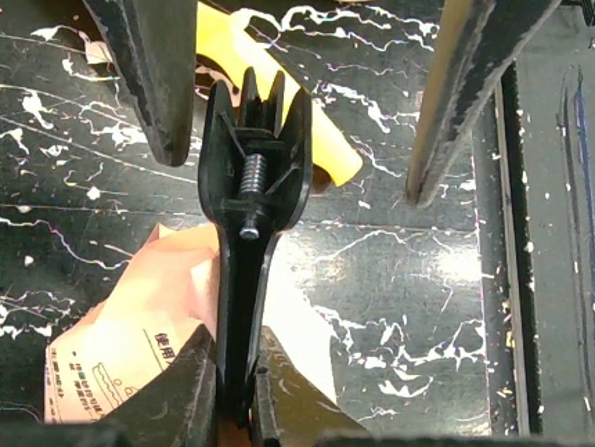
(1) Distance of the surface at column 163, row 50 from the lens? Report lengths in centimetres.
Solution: Approximately 11.1 cm.
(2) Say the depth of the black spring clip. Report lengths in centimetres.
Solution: Estimated at 12.6 cm.
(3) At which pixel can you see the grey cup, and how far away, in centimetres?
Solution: I don't see any grey cup in this image.
